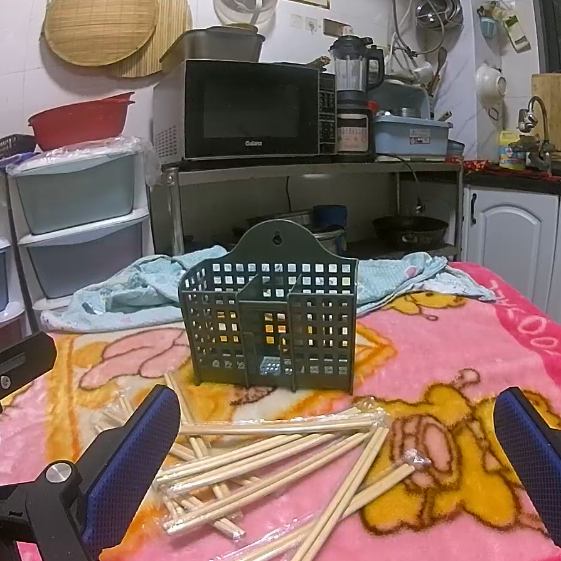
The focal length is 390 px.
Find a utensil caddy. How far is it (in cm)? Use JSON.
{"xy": [269, 312], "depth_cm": 36.3}
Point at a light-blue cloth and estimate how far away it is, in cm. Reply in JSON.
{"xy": [140, 295], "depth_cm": 57.3}
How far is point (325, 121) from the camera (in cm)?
105.8
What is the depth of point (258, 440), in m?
0.30
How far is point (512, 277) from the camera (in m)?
1.47
